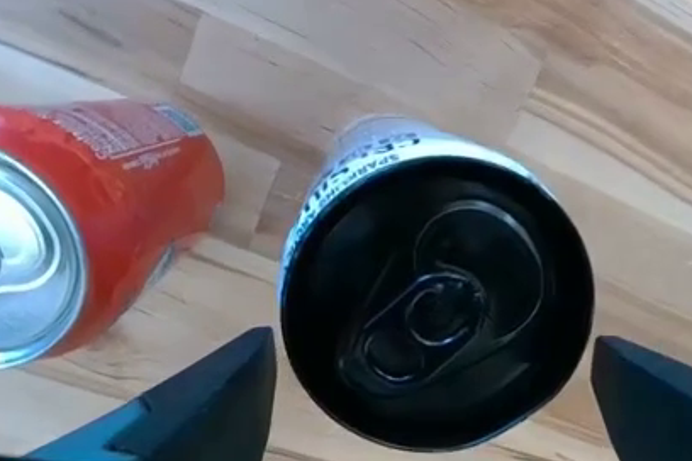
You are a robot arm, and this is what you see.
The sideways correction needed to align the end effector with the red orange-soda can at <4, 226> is ten centimetres to the left.
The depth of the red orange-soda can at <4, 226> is twelve centimetres.
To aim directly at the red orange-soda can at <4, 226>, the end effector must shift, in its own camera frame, up.
